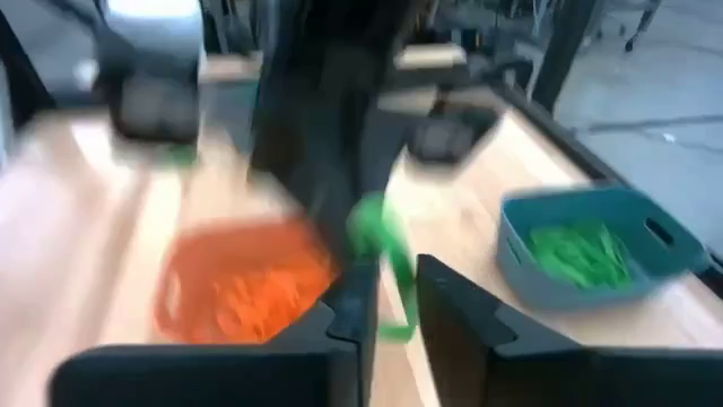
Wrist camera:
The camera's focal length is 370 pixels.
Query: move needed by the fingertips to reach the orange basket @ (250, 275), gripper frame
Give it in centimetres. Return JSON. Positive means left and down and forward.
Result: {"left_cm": 10.8, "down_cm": 11.0, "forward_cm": 17.7}
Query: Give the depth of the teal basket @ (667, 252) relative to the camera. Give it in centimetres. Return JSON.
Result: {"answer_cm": 32.4}
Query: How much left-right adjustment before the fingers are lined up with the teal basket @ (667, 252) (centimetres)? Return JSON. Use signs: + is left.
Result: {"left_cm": -25.9}
